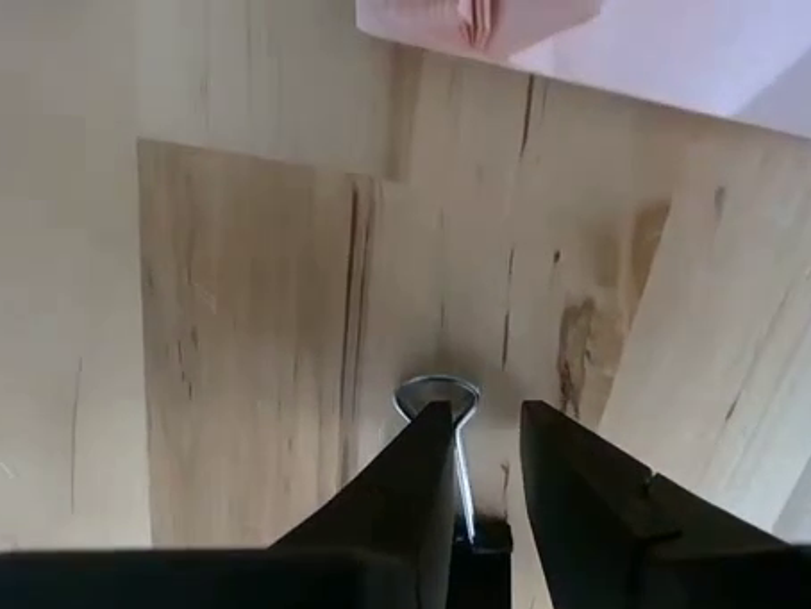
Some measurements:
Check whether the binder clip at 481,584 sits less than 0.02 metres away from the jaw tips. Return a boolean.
false
